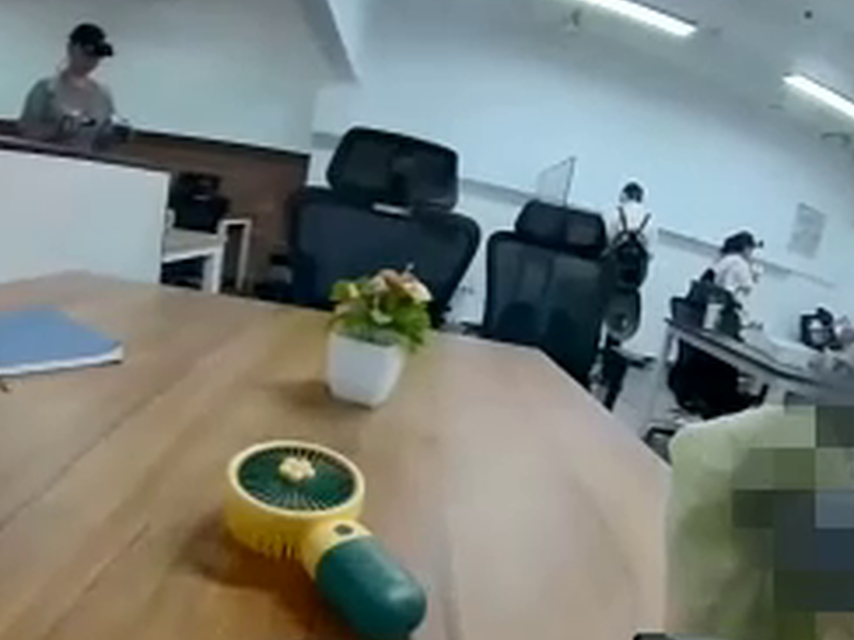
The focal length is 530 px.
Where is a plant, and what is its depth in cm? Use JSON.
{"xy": [386, 313], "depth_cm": 53.4}
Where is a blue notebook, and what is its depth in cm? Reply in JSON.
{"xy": [19, 340], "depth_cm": 46.9}
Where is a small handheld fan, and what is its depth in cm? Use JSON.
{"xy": [292, 498], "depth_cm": 28.7}
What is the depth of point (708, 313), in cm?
302.3
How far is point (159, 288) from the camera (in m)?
0.943
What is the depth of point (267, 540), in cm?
27.8
